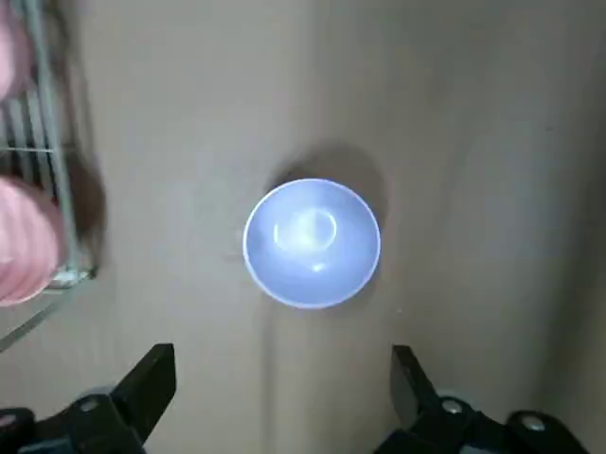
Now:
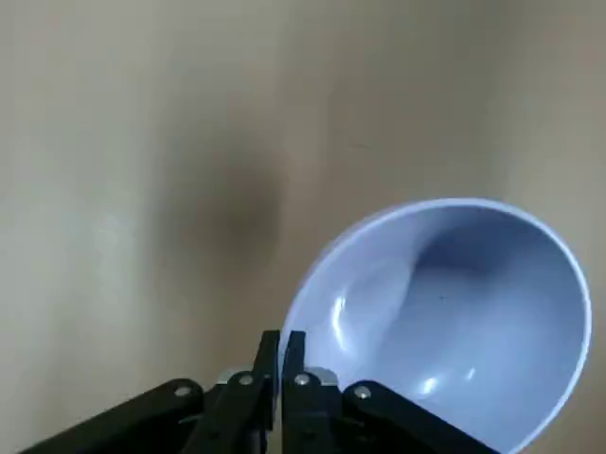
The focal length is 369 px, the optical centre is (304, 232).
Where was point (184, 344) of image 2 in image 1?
[431, 277]
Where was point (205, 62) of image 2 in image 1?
[455, 86]
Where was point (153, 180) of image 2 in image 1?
[418, 169]
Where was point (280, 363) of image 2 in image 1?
on the gripper
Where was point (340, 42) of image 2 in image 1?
[554, 54]
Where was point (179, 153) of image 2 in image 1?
[435, 150]
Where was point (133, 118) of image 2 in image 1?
[407, 130]
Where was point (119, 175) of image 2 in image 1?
[396, 168]
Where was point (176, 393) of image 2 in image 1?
on the gripper
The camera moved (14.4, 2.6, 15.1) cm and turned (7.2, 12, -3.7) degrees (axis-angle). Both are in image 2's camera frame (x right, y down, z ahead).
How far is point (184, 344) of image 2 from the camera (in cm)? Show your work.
In image 1: (431, 277)
Lens distortion: small
Corrected for the turn = (431, 277) rotated by (-7.2, -12, 3.7) degrees = (347, 327)
Shift in x = 347 - 184 = 163 px
Pixels from centre = 347 - 304 = 43 px
Depth = (focal length × move right - pixels from centre × move ahead) / shift = (369 × 14.4 - 43 × 15.1) / 163 = (5313.6 - 649.3) / 163 = 4664.3 / 163 = 28.6 cm
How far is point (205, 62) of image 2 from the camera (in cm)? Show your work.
In image 1: (455, 86)
Lens distortion: small
Corrected for the turn = (455, 86) rotated by (-7.2, -12, 3.7) degrees = (374, 151)
Shift in x = 374 - 205 = 169 px
Pixels from centre = 374 - 304 = 70 px
Depth = (focal length × move right - pixels from centre × move ahead) / shift = (369 × 14.4 - 70 × 15.1) / 169 = (5313.6 - 1057) / 169 = 4256.6 / 169 = 25.2 cm
